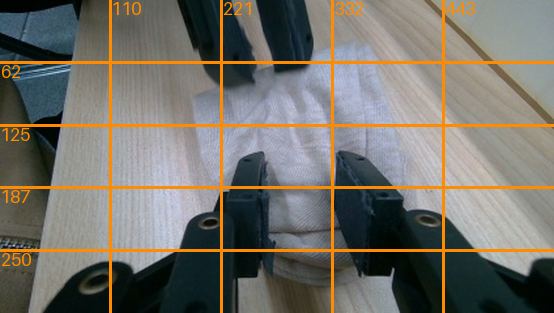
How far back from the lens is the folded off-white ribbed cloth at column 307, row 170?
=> About 3.8 inches
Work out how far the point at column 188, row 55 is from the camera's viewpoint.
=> About 6.9 inches
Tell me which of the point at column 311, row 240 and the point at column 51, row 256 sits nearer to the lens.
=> The point at column 311, row 240
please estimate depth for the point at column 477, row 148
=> About 5.2 inches
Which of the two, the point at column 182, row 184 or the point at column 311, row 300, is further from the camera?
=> The point at column 182, row 184
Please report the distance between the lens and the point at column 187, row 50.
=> About 7.0 inches
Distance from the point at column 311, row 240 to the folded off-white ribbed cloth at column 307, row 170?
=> About 0.9 inches
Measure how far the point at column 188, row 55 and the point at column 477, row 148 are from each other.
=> About 6.5 inches
